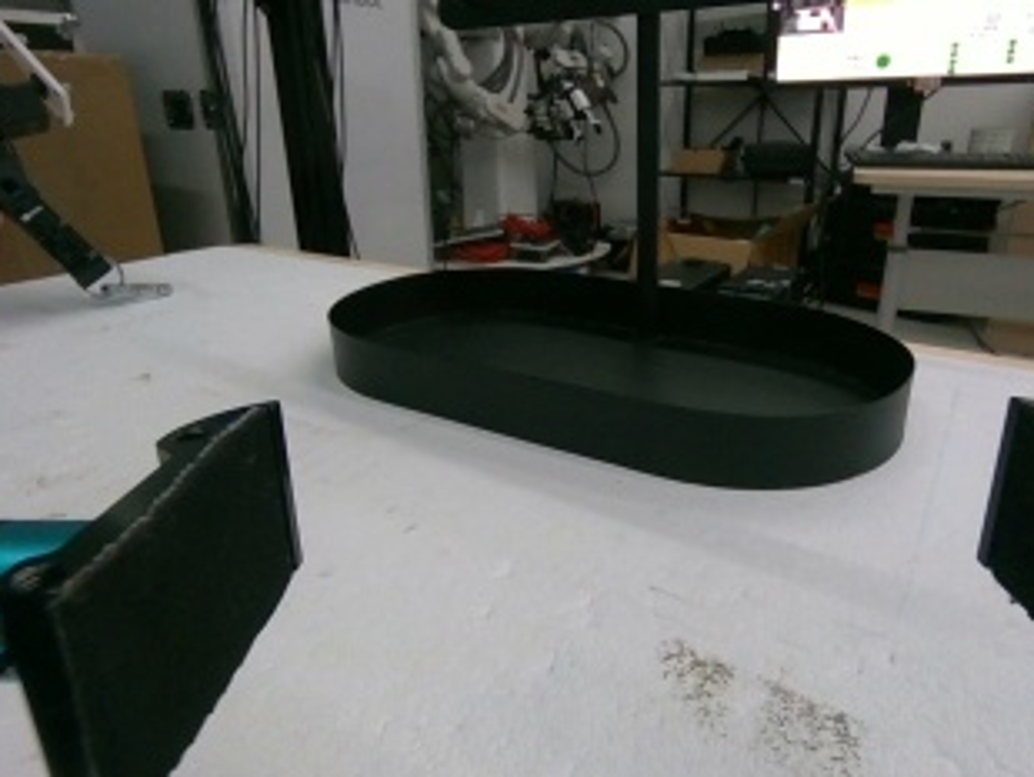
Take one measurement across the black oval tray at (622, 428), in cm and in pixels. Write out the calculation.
Real span ≈ 25.6 cm
Opposite edges: (332, 338), (904, 415)
Span in the image = √((904 - 332)² + (415 - 338)²) = 577 px
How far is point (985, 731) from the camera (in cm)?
16.6
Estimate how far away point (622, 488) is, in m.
0.270
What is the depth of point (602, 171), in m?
3.569
